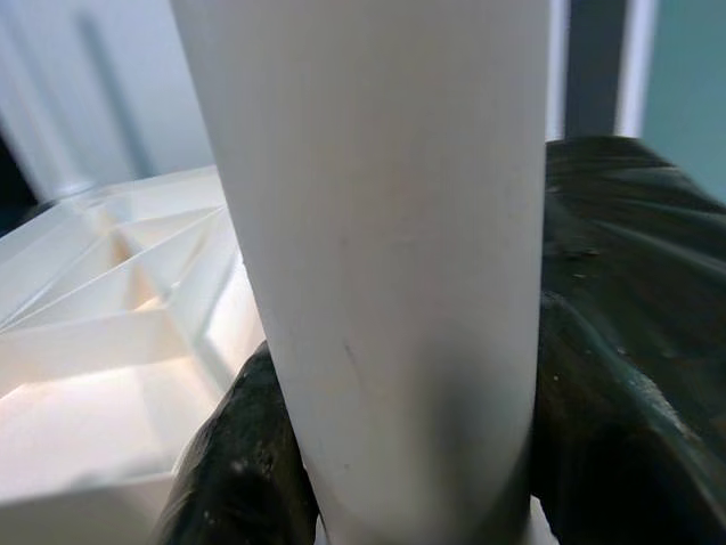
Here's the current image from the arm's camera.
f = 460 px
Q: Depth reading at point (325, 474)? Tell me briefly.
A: 63 mm.
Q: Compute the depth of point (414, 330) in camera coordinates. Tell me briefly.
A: 53 mm.
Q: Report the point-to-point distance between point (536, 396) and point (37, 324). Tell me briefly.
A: Just about 266 mm.
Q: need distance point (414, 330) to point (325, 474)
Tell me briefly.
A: Just about 26 mm.
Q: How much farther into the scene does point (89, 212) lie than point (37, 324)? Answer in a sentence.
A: It's 115 mm deeper.
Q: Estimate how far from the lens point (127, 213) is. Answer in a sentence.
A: I'd estimate 373 mm.
